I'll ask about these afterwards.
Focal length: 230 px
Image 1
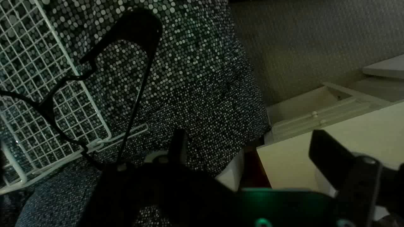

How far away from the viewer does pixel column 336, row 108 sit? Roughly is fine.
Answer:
0.77m
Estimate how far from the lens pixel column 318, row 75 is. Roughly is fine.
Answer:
1.21m
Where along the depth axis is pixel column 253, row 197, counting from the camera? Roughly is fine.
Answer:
0.09m
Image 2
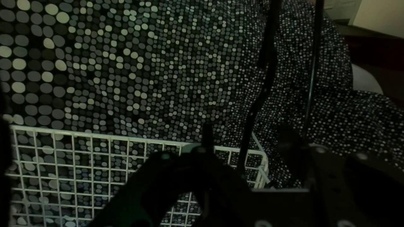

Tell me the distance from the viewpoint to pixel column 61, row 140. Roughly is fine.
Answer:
0.50m
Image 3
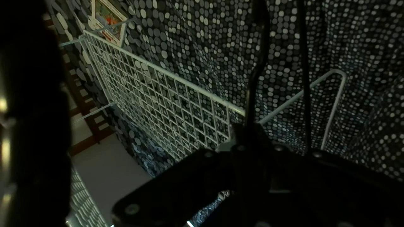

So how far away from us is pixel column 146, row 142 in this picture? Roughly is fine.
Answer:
1.36m
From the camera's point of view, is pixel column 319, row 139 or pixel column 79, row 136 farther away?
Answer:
Pixel column 79, row 136
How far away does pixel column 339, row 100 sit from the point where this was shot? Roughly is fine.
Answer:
0.36m
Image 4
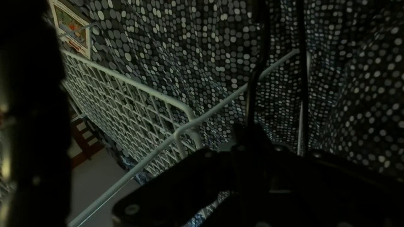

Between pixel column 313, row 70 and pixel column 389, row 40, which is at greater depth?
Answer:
Pixel column 313, row 70
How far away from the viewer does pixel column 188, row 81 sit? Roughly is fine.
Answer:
0.45m
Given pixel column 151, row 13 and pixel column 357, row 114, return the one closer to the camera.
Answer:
Pixel column 357, row 114
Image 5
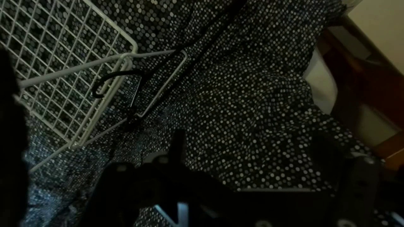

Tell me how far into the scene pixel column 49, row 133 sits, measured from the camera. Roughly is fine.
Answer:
0.62m
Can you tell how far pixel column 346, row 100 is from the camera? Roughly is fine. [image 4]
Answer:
0.20m
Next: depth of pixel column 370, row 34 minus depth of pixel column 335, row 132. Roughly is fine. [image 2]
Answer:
0.16m
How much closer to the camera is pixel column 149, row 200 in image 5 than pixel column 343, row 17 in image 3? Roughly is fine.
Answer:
0.17m
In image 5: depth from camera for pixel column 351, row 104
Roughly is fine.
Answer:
0.52m
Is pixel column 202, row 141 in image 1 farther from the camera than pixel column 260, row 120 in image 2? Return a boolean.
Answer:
True
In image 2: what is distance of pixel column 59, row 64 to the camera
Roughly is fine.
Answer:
0.46m
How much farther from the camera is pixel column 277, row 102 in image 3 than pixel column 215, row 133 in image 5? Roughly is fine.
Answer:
0.06m
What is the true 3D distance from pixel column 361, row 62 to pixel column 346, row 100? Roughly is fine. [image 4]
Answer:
0.03m
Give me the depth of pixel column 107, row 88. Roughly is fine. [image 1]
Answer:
0.64m
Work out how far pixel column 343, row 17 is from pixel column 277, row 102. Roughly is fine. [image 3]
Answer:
0.17m
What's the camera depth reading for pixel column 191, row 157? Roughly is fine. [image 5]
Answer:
0.36m
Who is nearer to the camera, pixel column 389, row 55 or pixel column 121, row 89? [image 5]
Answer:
Pixel column 389, row 55
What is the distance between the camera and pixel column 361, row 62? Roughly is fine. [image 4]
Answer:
0.19m
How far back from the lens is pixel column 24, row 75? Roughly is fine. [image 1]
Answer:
0.69m
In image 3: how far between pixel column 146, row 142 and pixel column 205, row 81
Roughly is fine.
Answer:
0.90m
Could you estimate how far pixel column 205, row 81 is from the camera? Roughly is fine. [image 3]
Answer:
0.57m
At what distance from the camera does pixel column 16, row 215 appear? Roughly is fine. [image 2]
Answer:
0.57m
